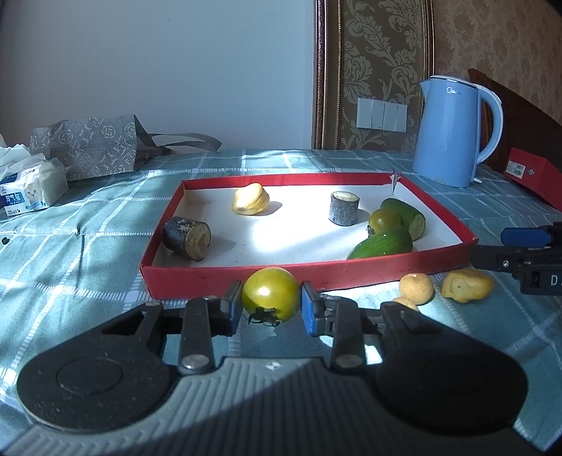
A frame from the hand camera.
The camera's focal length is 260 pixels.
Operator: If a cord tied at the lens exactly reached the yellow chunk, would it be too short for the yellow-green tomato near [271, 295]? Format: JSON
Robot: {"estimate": "no"}
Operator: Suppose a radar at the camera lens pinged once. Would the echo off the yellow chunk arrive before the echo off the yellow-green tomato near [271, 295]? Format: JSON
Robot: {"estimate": "no"}
